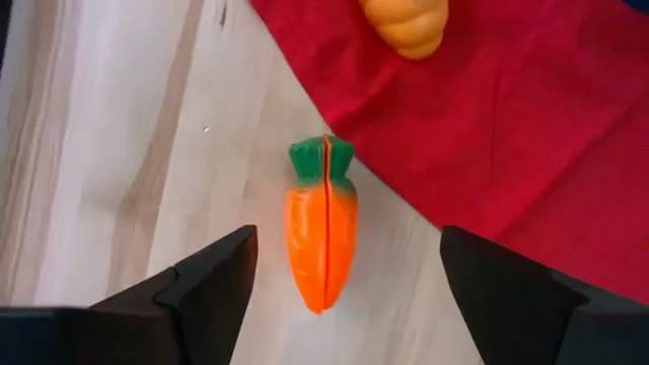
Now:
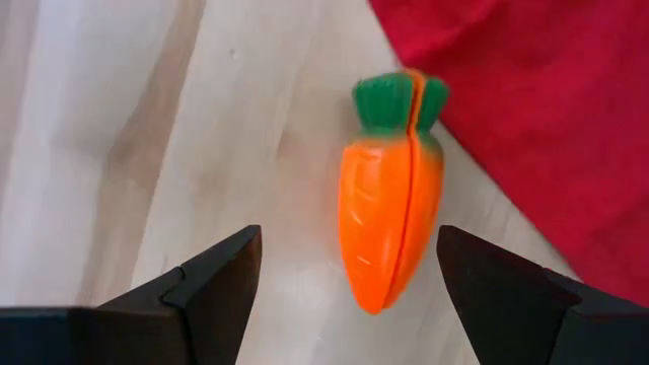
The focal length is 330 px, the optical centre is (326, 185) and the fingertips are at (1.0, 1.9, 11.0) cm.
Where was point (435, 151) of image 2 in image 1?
[349, 191]
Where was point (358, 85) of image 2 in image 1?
[291, 148]
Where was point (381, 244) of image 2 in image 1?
[315, 260]
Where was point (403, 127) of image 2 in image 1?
[320, 177]
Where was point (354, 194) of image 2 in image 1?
[292, 226]
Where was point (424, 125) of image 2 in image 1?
[335, 174]
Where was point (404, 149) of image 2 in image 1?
[322, 193]
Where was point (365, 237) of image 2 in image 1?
[302, 256]
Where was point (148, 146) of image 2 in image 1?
[148, 201]
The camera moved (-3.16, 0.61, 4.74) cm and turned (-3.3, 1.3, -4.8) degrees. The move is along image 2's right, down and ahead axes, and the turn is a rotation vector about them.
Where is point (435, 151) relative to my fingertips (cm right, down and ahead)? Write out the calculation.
Match in image 1: (349, 191)
Lens distortion: small
Without the rotation = (349, 191) rotated by (3.3, -1.3, 4.8) degrees = (342, 174)
Disparity in x = 342 - 435 = -93 px
Pixels from centre = 342 - 326 = 16 px
Depth = (focal length * move right - pixels from centre * move ahead) / disparity = (330 * (-3.16) - 16 * 4.74) / (-93) = (-1042.8 - 75.84) / (-93) = -1118.64 / (-93) = 12.0 cm
Right of the camera = (x - centre x) * depth / focal length = (435 - 326) * 12.0 / 330 = 4.0 cm
Down from the camera = (y - centre y) * depth / focal length = (151 - 185) * 12.0 / 330 = -1.2 cm
From the fingertips = (right, down, depth) - fingertips = (4.0, -1.2, 12.0) - (1.0, 1.9, 11.0) = (3.0, -3.1, 1.0) cm
Would the fingertips close on that exact spot? no
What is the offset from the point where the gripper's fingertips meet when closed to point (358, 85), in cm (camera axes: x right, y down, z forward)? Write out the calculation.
Match in image 1: (291, 148)
Lens distortion: small
Without the rotation = (291, 148) rotated by (3.3, -1.3, 4.8) degrees = (287, 125)
Disparity in x = 287 - 358 = -71 px
Pixels from centre = 287 - 326 = -39 px
Depth = (focal length * move right - pixels from centre * move ahead) / disparity = (330 * (-3.16) - (-39) * 4.74) / (-71) = (-1042.8 - (-184.86)) / (-71) = -857.94 / (-71) = 12.1 cm
Right of the camera = (x - centre x) * depth / focal length = (358 - 326) * 12.1 / 330 = 1.2 cm
Down from the camera = (y - centre y) * depth / focal length = (85 - 185) * 12.1 / 330 = -3.7 cm
From the fingertips = (right, down, depth) - fingertips = (1.2, -3.7, 12.1) - (1.0, 1.9, 11.0) = (0.2, -5.6, 1.1) cm
Would the fingertips close on that exact spot? no
